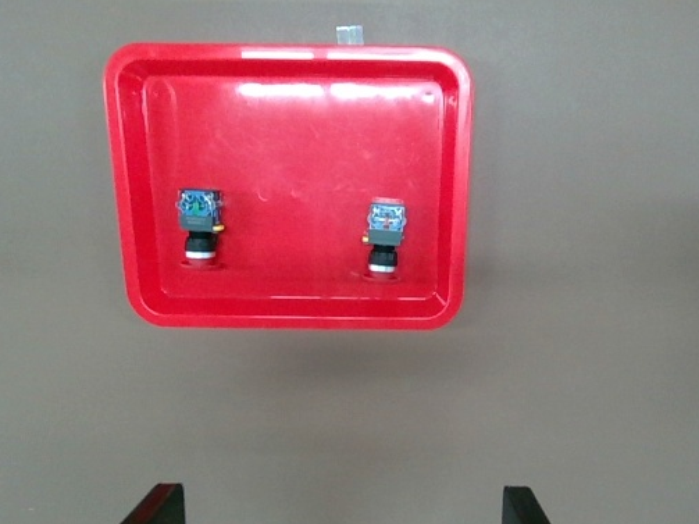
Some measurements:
Query: How far is pixel 446,503 from pixel 602,104? Answer in metres. Digits only.
Result: 0.458
Query: What's the spatial distance between pixel 530,434 and pixel 259,410? Answer in metres. Digits only.
Result: 0.302
Query: I'm wondering how far pixel 56,64 is from pixel 541,427. Answer in metres. Digits only.
Result: 0.611
Query: What's the range from the camera to pixel 446,503? Answer in metres. Digits only.
Result: 0.601
Query: Estimate the camera's range to pixel 164,217. Answer in metres. Digits only.
Result: 0.549
